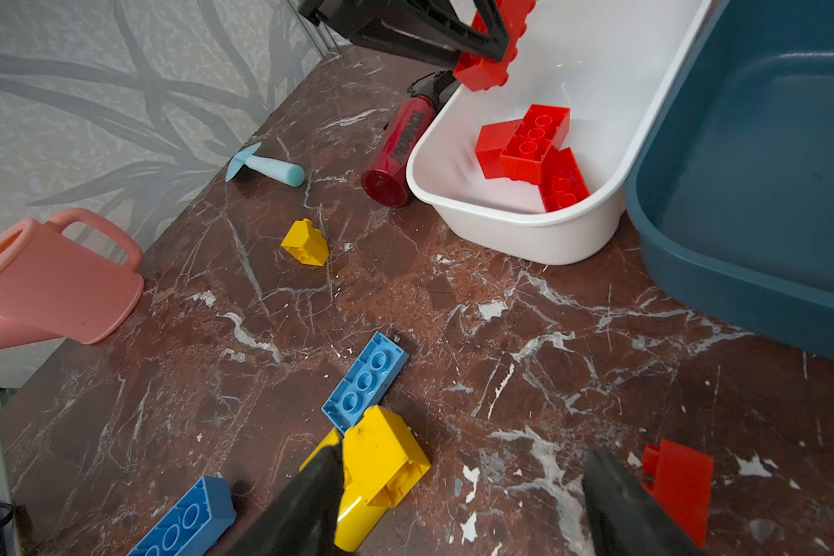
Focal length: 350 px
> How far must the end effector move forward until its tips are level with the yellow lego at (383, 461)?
Approx. 6.6 cm
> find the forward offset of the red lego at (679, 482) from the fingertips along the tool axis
Approx. 2.9 cm
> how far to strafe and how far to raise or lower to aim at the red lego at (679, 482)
Right by 9.4 cm, down by 5.5 cm
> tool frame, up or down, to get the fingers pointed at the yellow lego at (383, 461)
Down
